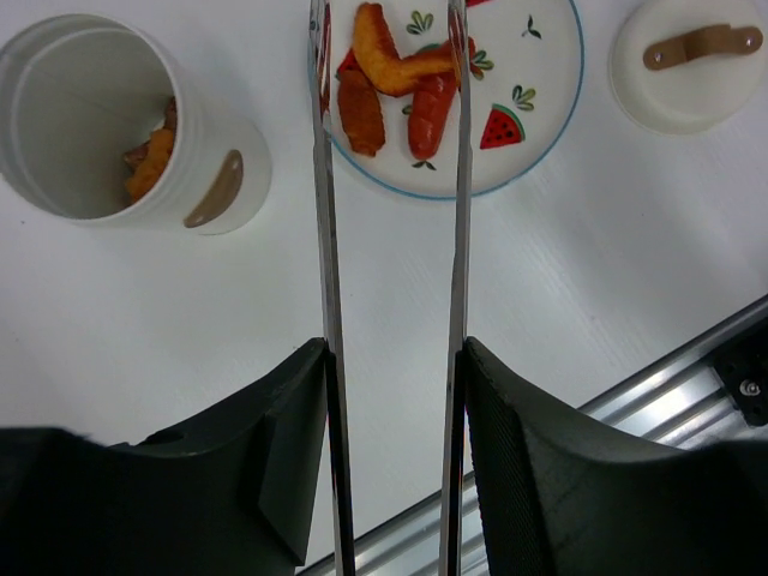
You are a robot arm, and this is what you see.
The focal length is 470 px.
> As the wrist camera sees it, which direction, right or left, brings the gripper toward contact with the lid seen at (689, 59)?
Right.
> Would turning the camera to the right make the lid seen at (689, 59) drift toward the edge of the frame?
No.
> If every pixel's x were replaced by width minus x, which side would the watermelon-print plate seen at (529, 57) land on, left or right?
Left.
